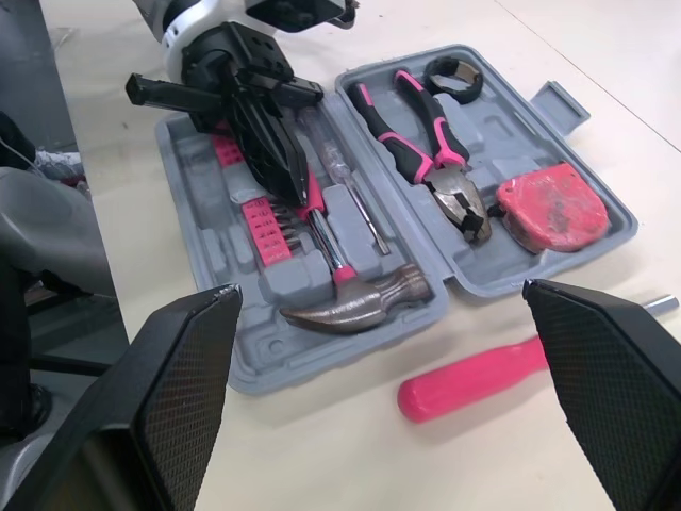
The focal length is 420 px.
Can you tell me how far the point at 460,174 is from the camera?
26.4 cm

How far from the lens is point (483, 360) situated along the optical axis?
0.672 feet

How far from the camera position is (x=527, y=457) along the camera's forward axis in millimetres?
200

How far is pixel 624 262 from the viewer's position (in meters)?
0.26

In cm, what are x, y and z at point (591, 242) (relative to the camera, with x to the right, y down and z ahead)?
(14.0, -0.9, 23.5)

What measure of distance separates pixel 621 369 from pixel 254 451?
6.65 inches

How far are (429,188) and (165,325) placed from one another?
0.22 meters

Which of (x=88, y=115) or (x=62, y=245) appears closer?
(x=88, y=115)

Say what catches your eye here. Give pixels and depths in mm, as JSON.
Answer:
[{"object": "black tape roll", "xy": [458, 78], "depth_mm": 327}, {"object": "pink-handled pliers", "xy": [449, 143], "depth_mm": 274}, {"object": "pink bit holder", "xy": [265, 229], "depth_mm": 238}, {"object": "plastic-wrapped screwdriver", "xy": [347, 191], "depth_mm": 258}, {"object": "red tape measure", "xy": [552, 209], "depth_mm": 246}, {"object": "hammer", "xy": [351, 301], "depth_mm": 214}]

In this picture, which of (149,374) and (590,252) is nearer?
(149,374)

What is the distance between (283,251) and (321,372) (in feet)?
0.22

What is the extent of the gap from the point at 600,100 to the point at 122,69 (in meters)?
0.39

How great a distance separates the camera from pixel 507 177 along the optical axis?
265 mm

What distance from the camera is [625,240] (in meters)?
0.24

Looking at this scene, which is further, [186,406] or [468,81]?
[468,81]

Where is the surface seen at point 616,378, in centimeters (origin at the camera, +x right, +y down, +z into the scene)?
(4.5, 2.0, 6.9)

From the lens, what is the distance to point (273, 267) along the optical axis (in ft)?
0.74

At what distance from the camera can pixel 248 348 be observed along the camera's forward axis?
0.21 metres
